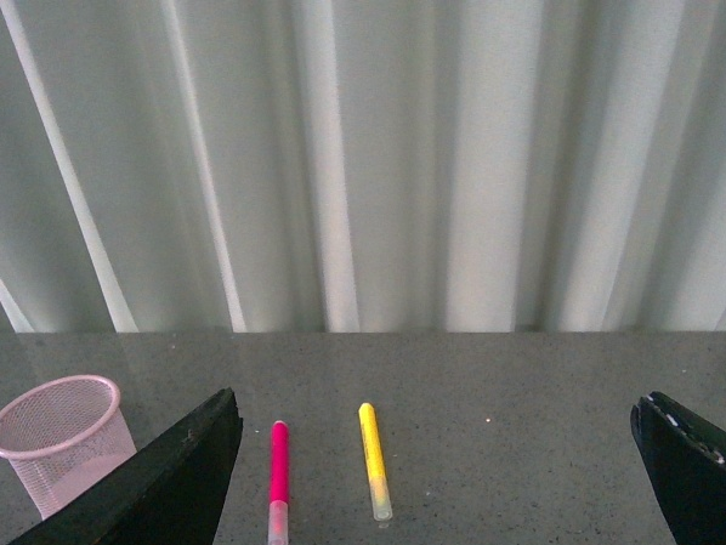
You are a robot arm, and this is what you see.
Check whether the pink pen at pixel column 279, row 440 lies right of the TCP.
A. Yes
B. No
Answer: B. No
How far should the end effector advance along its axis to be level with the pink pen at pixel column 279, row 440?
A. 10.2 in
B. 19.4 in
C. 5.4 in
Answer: A. 10.2 in
